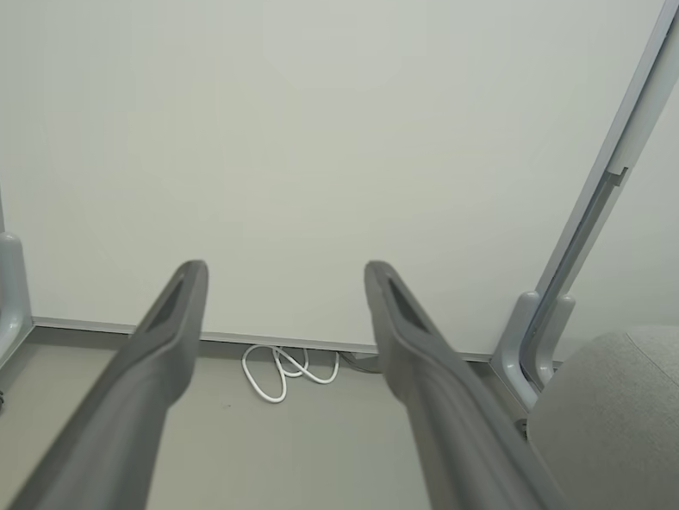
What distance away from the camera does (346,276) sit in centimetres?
79.2

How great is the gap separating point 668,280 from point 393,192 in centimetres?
63.3

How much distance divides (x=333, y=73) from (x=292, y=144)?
0.122 meters

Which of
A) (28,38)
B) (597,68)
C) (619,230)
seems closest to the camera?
(28,38)

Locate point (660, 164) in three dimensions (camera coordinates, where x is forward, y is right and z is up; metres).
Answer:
(0.777, 0.567, 0.161)

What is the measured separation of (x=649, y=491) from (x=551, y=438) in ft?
0.522

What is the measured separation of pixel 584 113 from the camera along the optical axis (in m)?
0.712

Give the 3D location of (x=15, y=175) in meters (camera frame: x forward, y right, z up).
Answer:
(0.617, -0.515, 0.126)

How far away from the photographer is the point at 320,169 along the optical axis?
27.10 inches

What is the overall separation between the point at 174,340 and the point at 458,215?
734mm

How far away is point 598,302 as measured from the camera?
914mm

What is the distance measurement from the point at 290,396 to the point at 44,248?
1.706 feet

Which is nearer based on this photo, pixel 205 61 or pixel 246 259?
pixel 205 61

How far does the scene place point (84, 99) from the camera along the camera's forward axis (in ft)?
1.912

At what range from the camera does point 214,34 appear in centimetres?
57.2

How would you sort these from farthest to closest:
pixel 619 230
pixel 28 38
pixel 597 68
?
1. pixel 619 230
2. pixel 597 68
3. pixel 28 38

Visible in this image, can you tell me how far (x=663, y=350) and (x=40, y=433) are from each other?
0.895 m

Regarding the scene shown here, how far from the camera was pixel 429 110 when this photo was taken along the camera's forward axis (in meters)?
0.671

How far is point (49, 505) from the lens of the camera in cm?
5.1

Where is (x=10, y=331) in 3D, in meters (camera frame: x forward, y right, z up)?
(0.689, -0.578, -0.136)

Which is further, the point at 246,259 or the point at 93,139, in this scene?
the point at 246,259

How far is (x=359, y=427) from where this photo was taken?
0.789 metres

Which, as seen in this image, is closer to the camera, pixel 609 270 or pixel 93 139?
pixel 93 139
